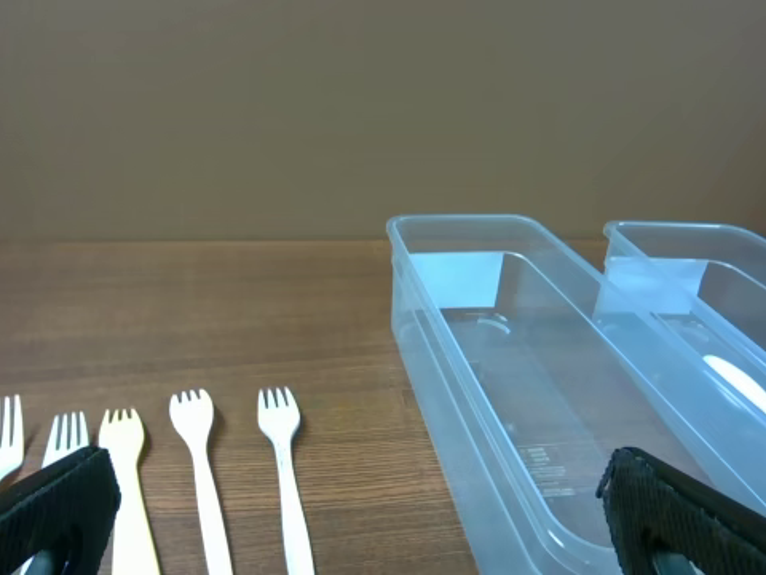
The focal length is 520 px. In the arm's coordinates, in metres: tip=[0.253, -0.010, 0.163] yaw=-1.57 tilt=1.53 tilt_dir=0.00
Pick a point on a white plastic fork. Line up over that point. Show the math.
White plastic fork: at (0, 452)
Where the gripper would land: below the picture
Offset right in the picture ≈ -0.218 m
Offset up in the picture ≈ 0.161 m
Picture right, in the arm's axes = (cos(yaw), sin(yaw)) = (cos(-1.57), sin(-1.57)) = (0.001, -1.000)
Picture up, in the arm's axes = (-sin(yaw), cos(yaw)) = (1.000, 0.001)
Move = offset right * picture right + offset up * picture up = -0.218 * (0.001, -1.000) + 0.161 * (1.000, 0.001) = (0.161, 0.218) m
New position = tip + move = (0.253, -0.010) + (0.161, 0.218) = (0.414, 0.208) m
Length of the move = sqrt(0.161^2 + 0.218^2) = 0.271 m
Lined up before moving (within 0.02 m)? 0.271 >= 0.02, so no
